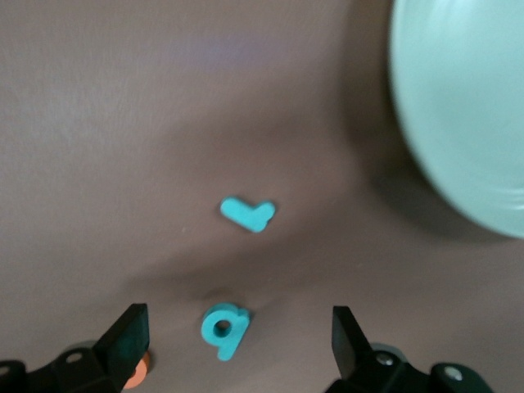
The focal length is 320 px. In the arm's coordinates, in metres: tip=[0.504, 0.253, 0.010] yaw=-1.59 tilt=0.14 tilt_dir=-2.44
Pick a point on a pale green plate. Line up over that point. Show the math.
Pale green plate: pixel (457, 49)
Where the gripper would land: (242, 294)
Offset right in the image ≈ 0.111 m
Offset up in the image ≈ 0.131 m
Image right, in the arm's axes = (cos(yaw), sin(yaw)) = (cos(-1.59), sin(-1.59)) = (-0.019, -1.000)
Image up, in the arm's axes = (-sin(yaw), cos(yaw)) = (1.000, -0.019)
Move = offset right * image right + offset up * image up = 0.111 * (-0.019, -1.000) + 0.131 * (1.000, -0.019) = (0.129, -0.113) m
Goal = tip + move = (0.504, 0.253) + (0.129, -0.113) = (0.633, 0.140) m
Length of the move = sqrt(0.129^2 + (-0.113)^2) = 0.171 m
Lined up before moving (within 0.02 m)? 0.171 >= 0.02, so no
